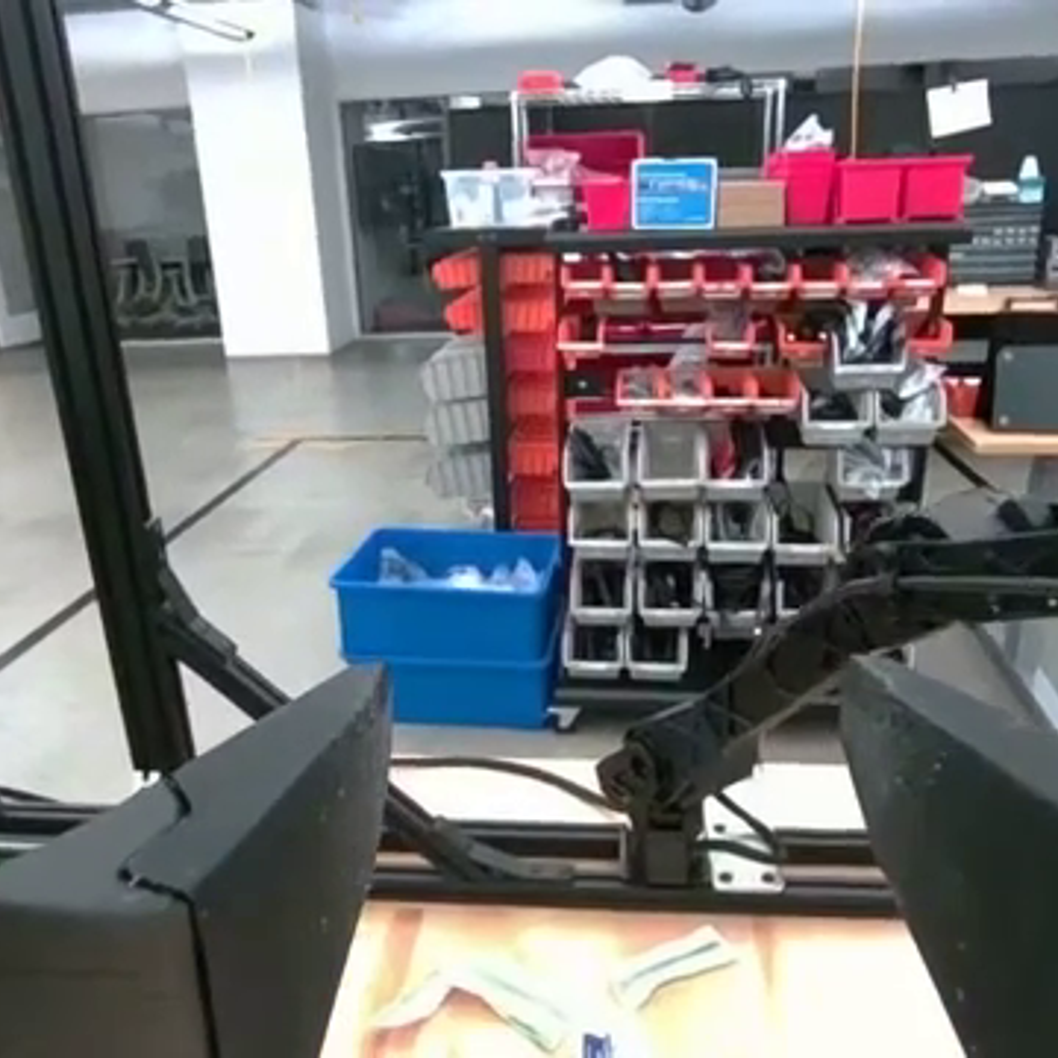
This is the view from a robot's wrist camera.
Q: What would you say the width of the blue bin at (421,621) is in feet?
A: 1.8
